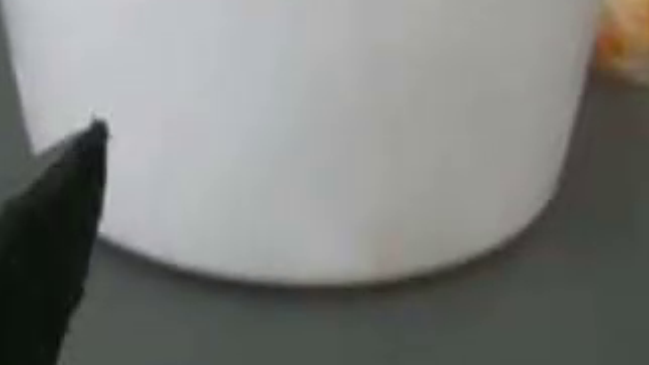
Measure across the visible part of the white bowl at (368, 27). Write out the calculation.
True size ≈ 17.6 cm
Endpoints: (4, 16), (593, 35)
Apparent size = sqrt((593 - 4)^2 + (35 - 16)^2) = 589 px
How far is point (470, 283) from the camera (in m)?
0.295
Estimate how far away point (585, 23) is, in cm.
30.0
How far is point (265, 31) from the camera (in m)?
0.245
